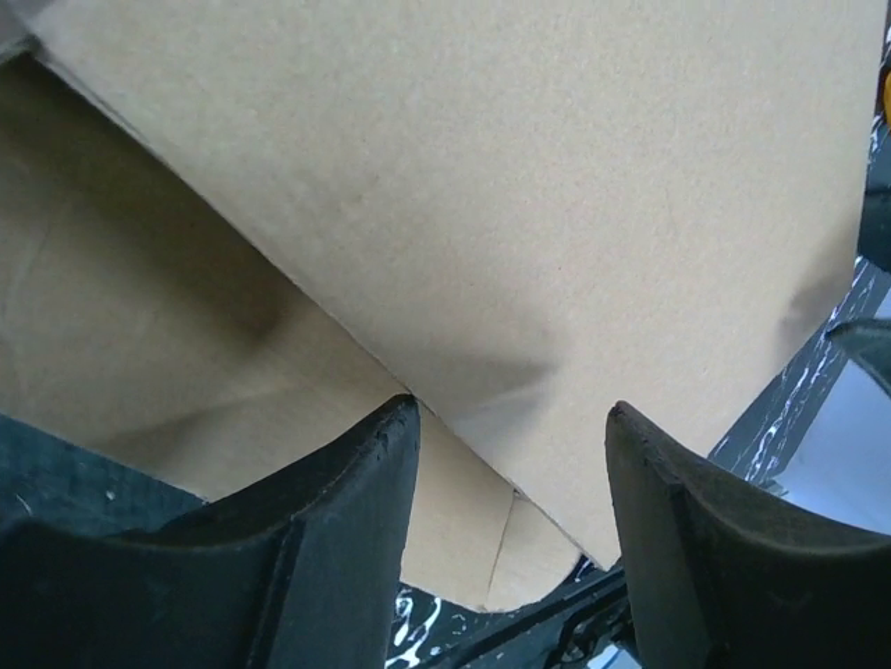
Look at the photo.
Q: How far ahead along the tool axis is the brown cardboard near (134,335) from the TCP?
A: approx. 8 millimeters
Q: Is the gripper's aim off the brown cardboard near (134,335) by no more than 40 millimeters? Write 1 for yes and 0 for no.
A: 0
